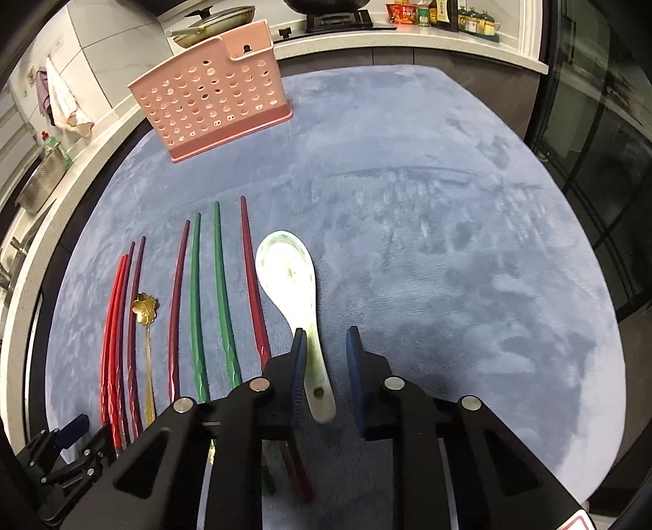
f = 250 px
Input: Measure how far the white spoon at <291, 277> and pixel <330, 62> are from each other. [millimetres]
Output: 672
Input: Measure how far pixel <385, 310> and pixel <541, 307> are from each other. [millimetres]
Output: 116
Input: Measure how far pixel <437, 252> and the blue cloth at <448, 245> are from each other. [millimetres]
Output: 11
